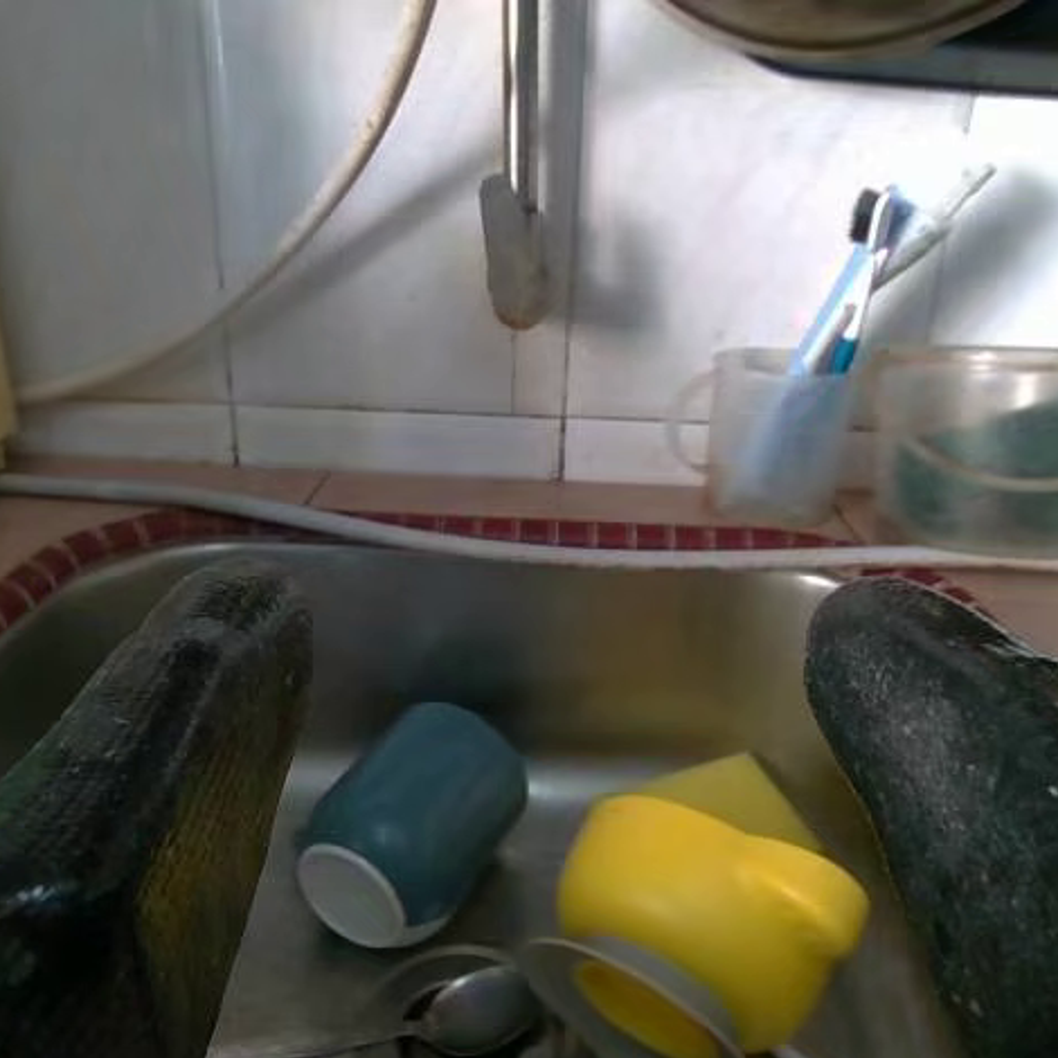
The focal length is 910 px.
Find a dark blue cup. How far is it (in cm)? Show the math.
Location: (415, 820)
Edges: (321, 922), (504, 739)
Size in the image = sqrt((504 - 321)^2 + (922 - 739)^2) = 259 px
True size: about 11.2 cm
Depth = focal length * true size / size in the image = 910 * 11.2 / 259 = 39.4 cm
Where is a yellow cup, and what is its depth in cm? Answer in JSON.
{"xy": [710, 912], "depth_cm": 31.1}
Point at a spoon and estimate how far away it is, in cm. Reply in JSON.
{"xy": [446, 1018], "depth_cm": 37.4}
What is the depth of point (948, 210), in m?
0.38
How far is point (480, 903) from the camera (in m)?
0.42
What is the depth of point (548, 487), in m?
0.50
